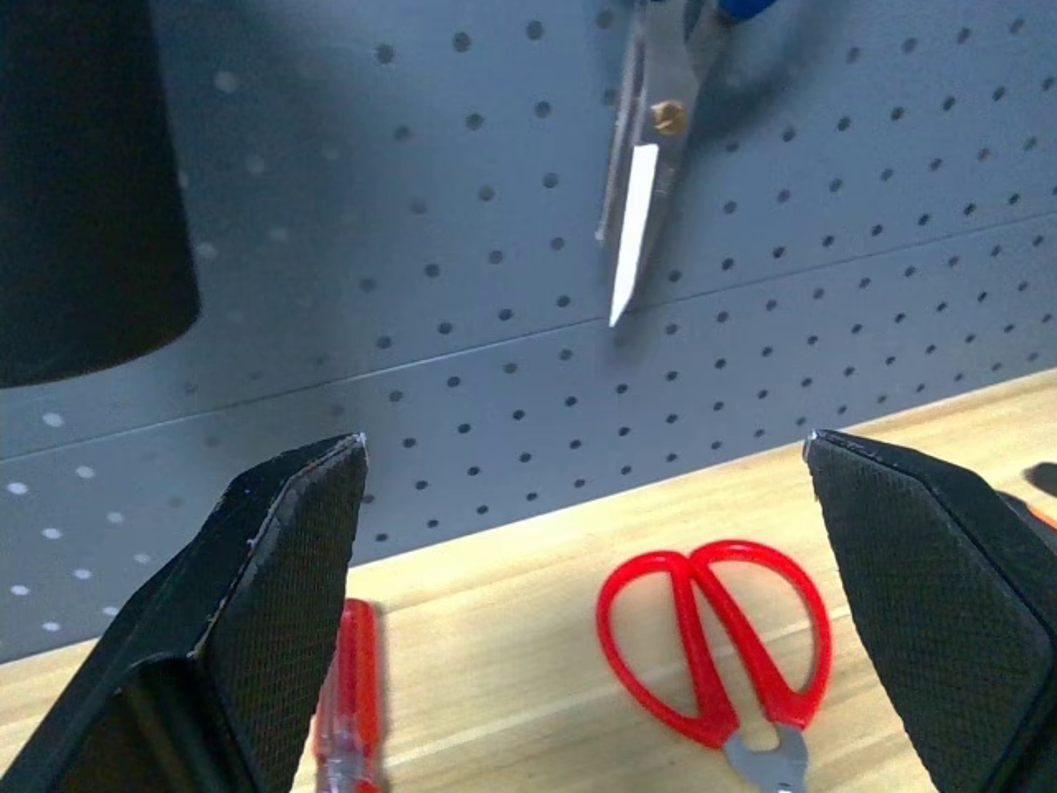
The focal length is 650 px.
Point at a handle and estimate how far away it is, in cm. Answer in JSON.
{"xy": [786, 706], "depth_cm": 23.1}
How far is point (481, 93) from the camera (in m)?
0.21
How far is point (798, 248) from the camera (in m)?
0.28
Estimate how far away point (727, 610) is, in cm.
26.3
